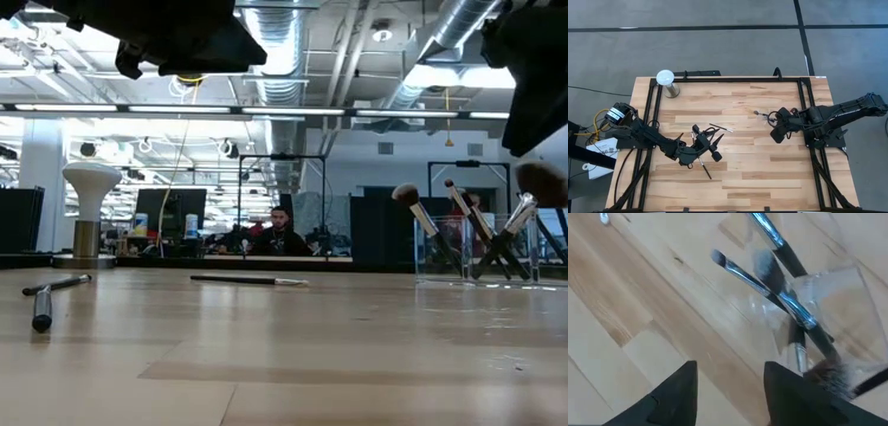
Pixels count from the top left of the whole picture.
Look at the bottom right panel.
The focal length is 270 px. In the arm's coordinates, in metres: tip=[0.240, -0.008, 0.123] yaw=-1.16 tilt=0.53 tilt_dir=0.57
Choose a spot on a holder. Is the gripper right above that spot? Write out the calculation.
Holder: at (827, 298)
Spot straight below the gripper: (731, 369)
Offset right in the image ≈ 0.092 m
Offset up in the image ≈ 0.065 m
Image right, in the arm's axes = (cos(yaw), sin(yaw)) = (cos(-1.16), sin(-1.16)) = (0.399, -0.917)
Image up, in the arm's axes = (-sin(yaw), cos(yaw)) = (0.917, 0.399)
Move = offset right × image right + offset up × image up = 0.092 × (0.399, -0.917) + 0.065 × (0.917, 0.399) = (0.096, -0.058) m
New position = tip + move = (0.240, -0.008) + (0.096, -0.058) = (0.336, -0.066) m
Distance to move = √(0.096² + (-0.058)²) = 0.112 m
Lined up (within 0.02 m)? 0.112 ≥ 0.02, so no
